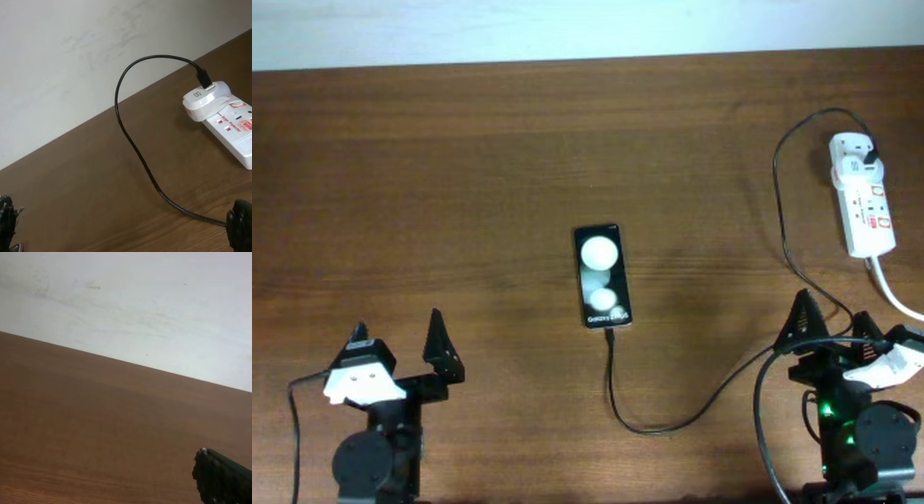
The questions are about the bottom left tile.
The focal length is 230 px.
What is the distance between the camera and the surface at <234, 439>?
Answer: 46.7 centimetres
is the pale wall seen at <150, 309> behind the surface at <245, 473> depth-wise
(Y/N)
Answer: Y
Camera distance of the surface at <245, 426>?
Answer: 52.9 centimetres
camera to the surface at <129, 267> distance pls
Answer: 52.7 centimetres
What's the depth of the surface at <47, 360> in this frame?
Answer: 51.3 centimetres
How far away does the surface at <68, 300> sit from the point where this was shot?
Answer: 55.0 centimetres
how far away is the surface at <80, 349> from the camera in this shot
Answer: 61.5 centimetres
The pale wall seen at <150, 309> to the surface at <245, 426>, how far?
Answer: 34.2 centimetres
